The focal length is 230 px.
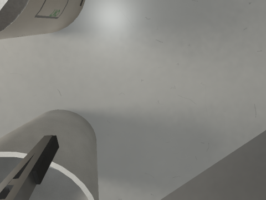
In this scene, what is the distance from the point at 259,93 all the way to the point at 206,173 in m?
0.099

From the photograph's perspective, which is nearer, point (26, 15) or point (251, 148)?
point (26, 15)

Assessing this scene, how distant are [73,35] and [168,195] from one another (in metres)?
0.188

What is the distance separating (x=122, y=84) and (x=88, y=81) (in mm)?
30

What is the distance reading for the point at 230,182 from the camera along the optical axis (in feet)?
0.812

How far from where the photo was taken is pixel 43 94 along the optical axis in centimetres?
21.0

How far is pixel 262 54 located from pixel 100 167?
0.620ft

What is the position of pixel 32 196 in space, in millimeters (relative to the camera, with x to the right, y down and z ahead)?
(-83, 80, 198)

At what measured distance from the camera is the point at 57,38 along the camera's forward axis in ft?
0.643

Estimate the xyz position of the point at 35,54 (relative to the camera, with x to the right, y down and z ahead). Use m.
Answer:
(-0.082, -0.038, 0.200)

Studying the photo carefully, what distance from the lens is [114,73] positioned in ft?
0.676

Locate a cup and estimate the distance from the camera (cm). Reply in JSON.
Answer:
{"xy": [66, 159], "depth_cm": 13.2}

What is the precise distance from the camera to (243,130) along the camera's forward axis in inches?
8.93

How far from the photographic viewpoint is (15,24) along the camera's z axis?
97 millimetres

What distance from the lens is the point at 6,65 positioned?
7.96 inches

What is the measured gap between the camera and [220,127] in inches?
8.86

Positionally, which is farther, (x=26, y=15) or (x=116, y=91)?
(x=116, y=91)

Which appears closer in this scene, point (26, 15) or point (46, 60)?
point (26, 15)
